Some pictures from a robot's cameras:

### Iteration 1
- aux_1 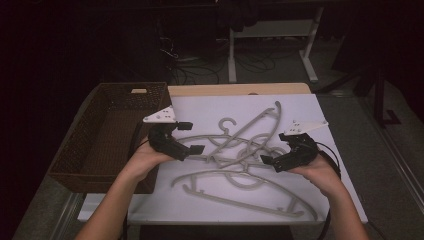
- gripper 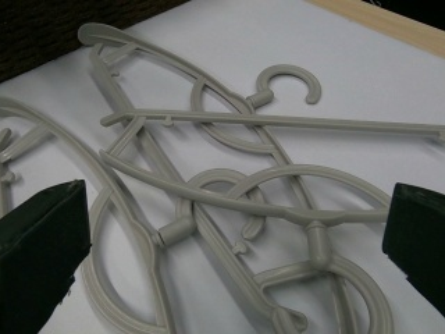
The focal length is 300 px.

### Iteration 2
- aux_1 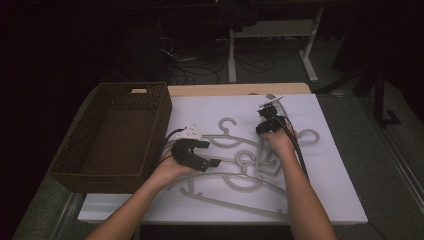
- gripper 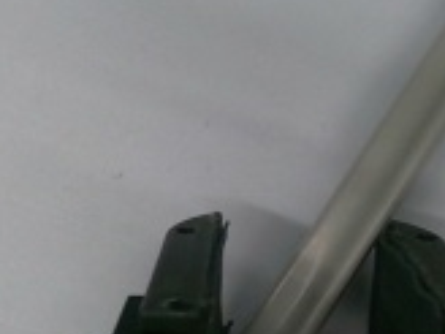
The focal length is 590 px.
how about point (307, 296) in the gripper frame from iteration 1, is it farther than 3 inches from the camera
Yes

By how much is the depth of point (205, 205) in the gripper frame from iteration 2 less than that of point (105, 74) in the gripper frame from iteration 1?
8.8 inches

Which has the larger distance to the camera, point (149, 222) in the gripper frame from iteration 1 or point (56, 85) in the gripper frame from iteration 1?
Point (56, 85) in the gripper frame from iteration 1

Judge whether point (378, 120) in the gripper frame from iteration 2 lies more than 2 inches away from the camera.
Yes

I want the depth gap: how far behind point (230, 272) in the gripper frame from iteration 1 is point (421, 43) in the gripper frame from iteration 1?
5.8 inches

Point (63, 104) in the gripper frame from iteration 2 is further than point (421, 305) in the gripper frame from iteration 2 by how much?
1.4 inches

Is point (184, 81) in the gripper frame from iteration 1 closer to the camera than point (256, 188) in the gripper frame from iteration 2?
No

